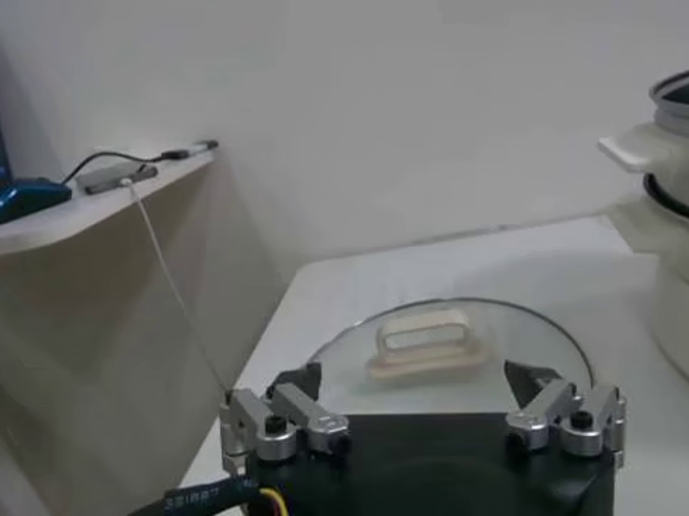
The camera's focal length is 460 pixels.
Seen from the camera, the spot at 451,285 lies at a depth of 23.0in.
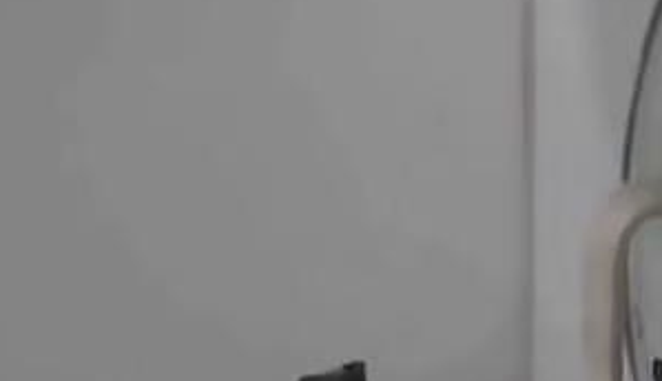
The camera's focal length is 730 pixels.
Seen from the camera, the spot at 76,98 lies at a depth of 20.5in.
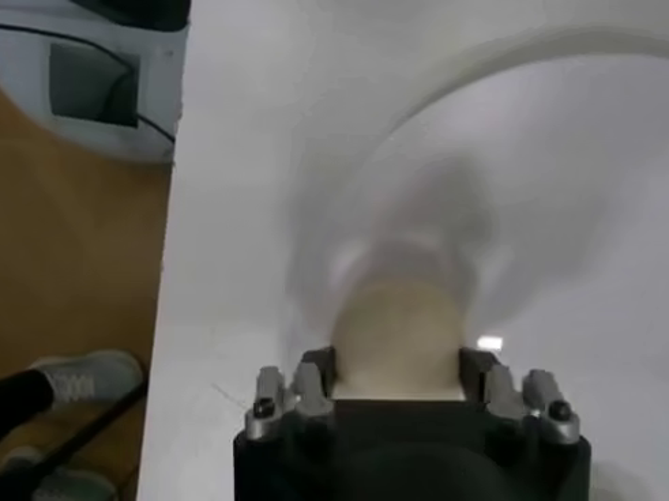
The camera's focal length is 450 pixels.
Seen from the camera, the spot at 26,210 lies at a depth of 45.7in.
